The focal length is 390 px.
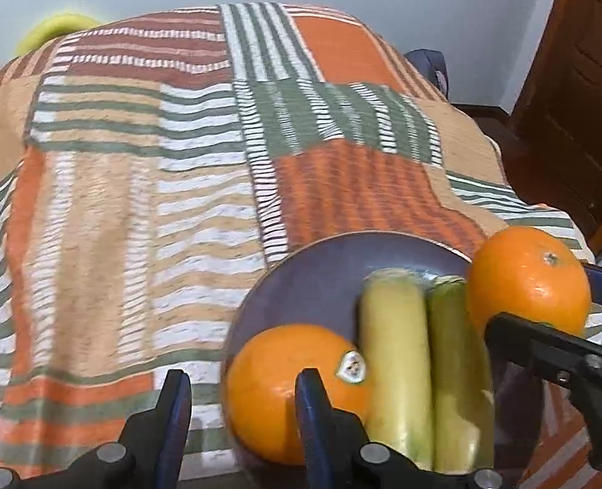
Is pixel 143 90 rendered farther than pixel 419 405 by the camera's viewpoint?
Yes

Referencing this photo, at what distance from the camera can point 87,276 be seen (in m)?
0.21

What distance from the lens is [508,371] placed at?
0.20 m

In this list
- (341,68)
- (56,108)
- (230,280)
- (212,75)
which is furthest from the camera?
(341,68)

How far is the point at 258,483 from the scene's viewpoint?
0.15 m

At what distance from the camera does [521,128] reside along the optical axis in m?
1.83

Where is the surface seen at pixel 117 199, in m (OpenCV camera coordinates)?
(-0.135, -0.036, 0.262)

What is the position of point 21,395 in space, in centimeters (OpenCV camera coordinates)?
(-14.9, 8.0, 15.5)

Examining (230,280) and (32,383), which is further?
(230,280)

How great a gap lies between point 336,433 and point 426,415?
0.11m

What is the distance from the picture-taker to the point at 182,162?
0.32 meters

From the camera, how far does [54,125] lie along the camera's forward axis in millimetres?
269

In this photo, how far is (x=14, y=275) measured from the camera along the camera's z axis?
0.633 ft

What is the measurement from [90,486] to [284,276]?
0.17 metres

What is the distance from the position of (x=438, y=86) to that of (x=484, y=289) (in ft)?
4.43

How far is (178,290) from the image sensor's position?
22.0cm

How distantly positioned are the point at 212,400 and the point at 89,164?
0.698 ft

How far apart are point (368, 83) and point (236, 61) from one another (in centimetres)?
15.2

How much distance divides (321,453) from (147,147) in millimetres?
299

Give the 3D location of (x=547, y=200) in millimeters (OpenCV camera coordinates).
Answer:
(1190, -237, 1560)

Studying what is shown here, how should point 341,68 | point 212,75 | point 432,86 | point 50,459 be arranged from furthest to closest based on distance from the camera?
point 432,86
point 341,68
point 212,75
point 50,459

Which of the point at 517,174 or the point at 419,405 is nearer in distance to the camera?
the point at 419,405

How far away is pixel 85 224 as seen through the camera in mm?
232
